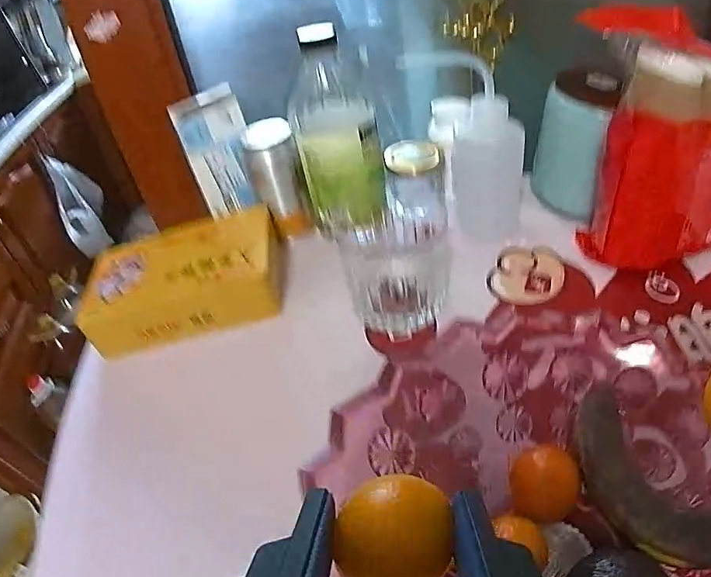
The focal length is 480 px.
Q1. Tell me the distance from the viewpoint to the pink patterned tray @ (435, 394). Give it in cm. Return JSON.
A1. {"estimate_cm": 26.9}

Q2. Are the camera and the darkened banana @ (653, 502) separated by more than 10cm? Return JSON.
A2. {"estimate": true}

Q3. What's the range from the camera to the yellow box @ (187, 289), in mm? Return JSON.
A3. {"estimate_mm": 376}

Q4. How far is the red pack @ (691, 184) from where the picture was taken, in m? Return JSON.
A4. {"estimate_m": 0.323}

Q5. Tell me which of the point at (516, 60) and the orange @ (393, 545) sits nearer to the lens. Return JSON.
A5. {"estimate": "orange @ (393, 545)"}

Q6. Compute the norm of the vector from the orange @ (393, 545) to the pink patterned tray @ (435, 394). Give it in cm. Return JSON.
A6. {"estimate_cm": 17.5}

